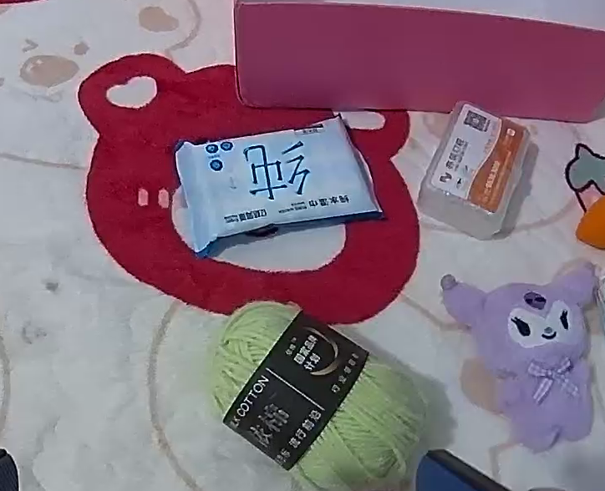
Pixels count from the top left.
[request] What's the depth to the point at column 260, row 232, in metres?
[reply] Somewhere near 0.409 m.
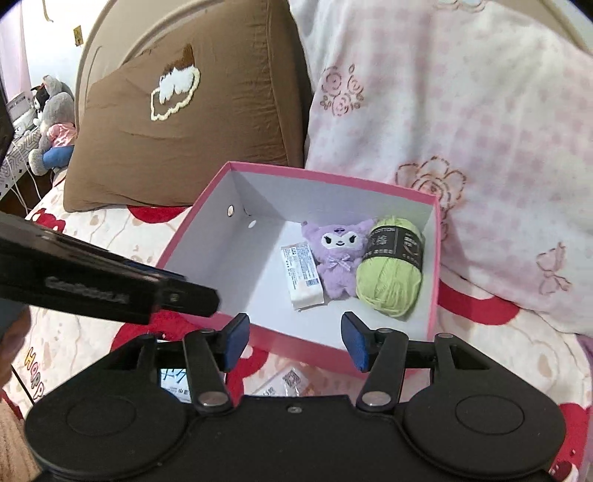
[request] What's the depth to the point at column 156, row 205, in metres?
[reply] Somewhere near 0.493 m.
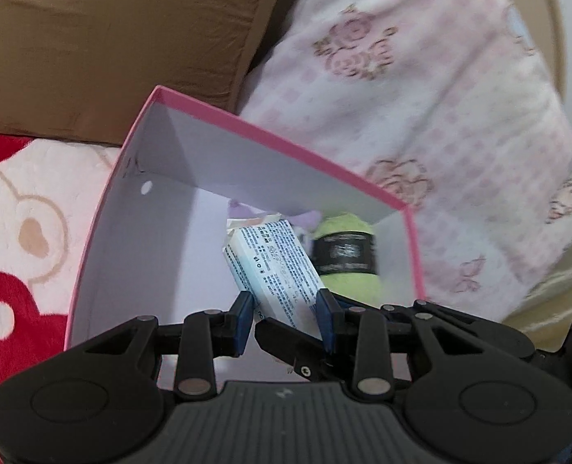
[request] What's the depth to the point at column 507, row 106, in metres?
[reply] Somewhere near 0.263 m.
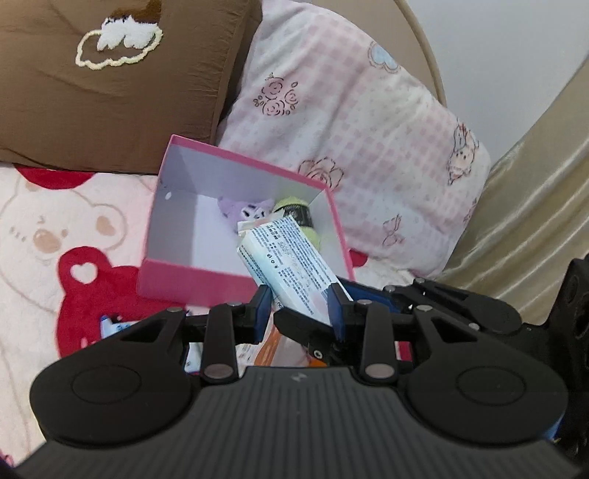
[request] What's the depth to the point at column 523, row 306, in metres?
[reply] Somewhere near 0.612 m.
